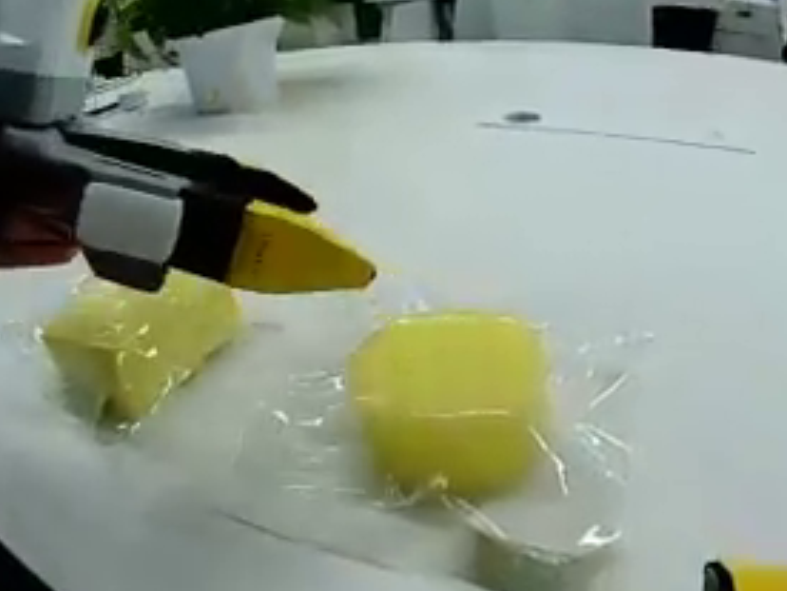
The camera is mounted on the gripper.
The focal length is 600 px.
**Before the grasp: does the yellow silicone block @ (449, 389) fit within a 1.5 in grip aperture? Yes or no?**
No

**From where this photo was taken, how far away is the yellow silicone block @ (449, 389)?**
The yellow silicone block @ (449, 389) sits 21.2 cm from the camera.

